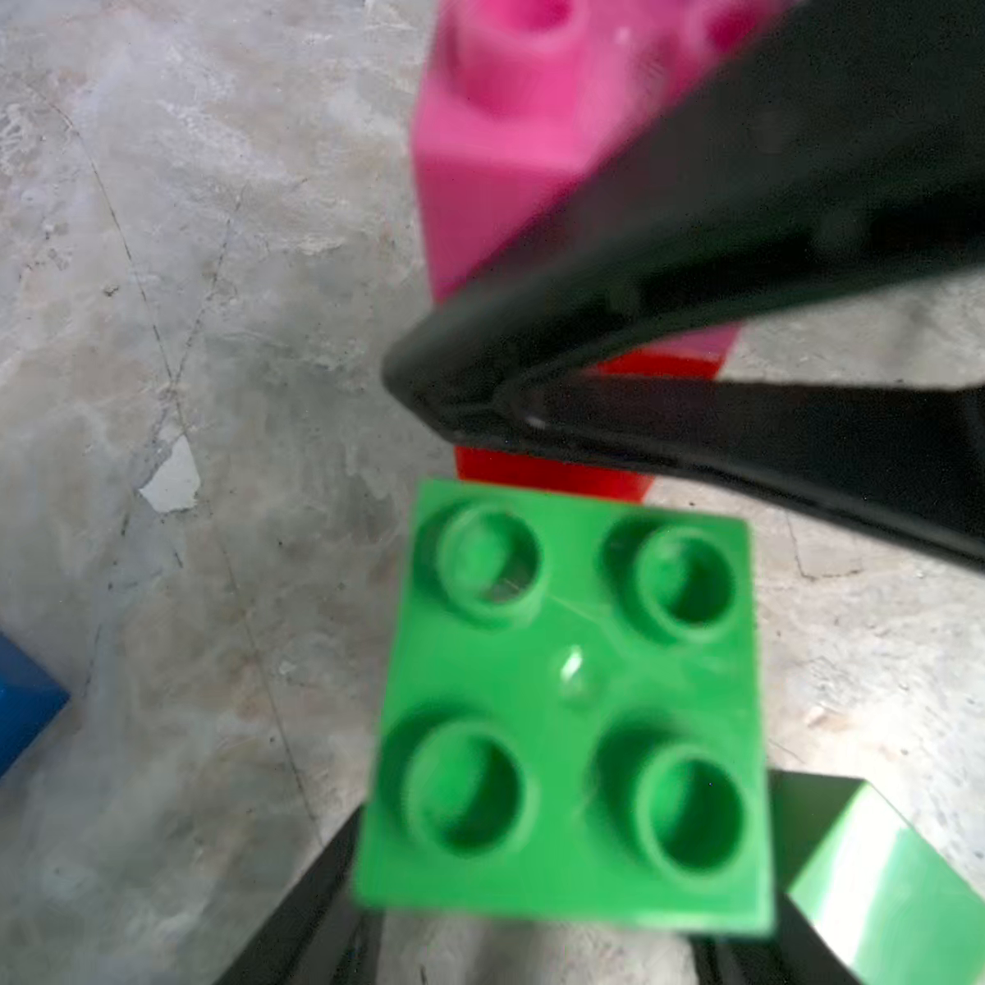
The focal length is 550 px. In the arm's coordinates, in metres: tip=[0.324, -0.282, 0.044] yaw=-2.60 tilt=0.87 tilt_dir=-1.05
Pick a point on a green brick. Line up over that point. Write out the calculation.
Green brick: pixel (568, 707)
Spot straight below the gripper: (535, 815)
Error right in the picture ≈ 0.001 m
Error up in the picture ≈ 0.013 m
Picture right, in the arm's axes = (cos(yaw), sin(yaw)) = (cos(-2.60), sin(-2.60)) = (-0.857, -0.516)
Picture up, in the arm's axes = (-sin(yaw), cos(yaw)) = (0.516, -0.857)
Move = error right · picture right + error up · picture up = 0.001 · (-0.857, -0.516) + 0.013 · (0.516, -0.857) = (0.006, -0.012) m
Target = tip + move = (0.324, -0.282) + (0.006, -0.012) = (0.330, -0.294) m
Distance to move = √(0.006² + (-0.012)²) = 0.013 m
Lined up to begin with (within 0.02 m)? 0.013 < 0.02, so yes
